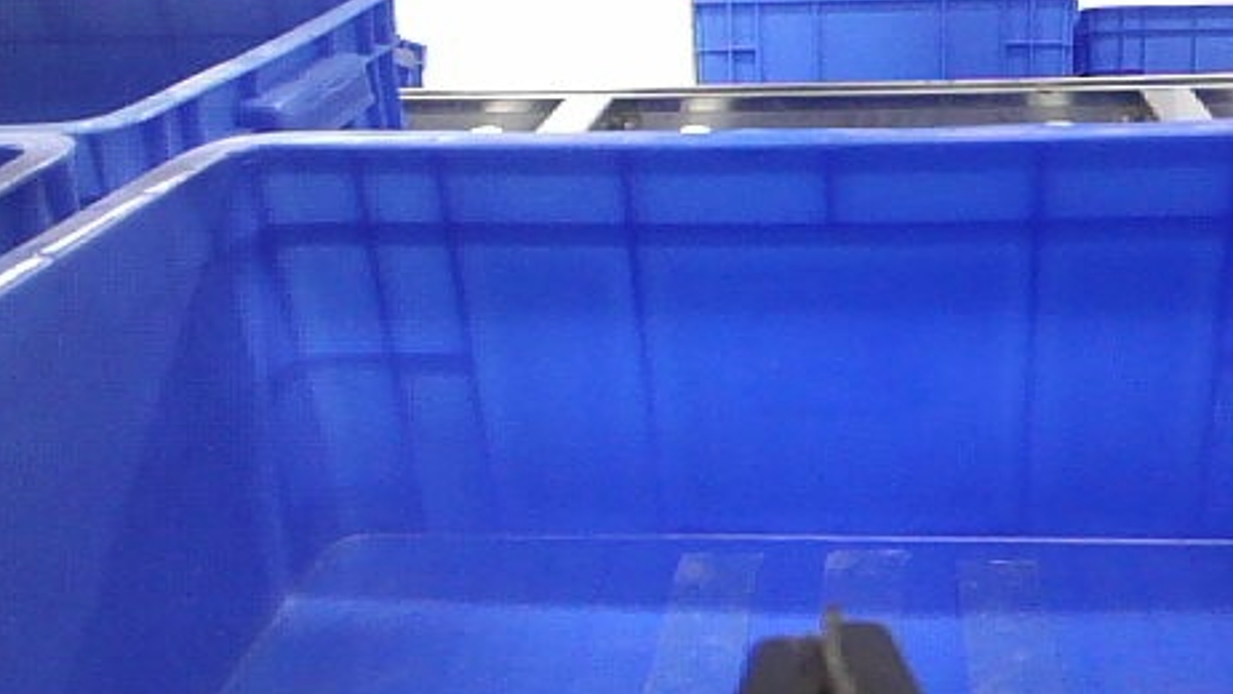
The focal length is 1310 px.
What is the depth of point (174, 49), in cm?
78.1
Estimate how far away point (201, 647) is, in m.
0.422
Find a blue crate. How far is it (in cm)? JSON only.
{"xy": [908, 25], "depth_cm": 147.7}
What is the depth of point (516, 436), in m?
0.493
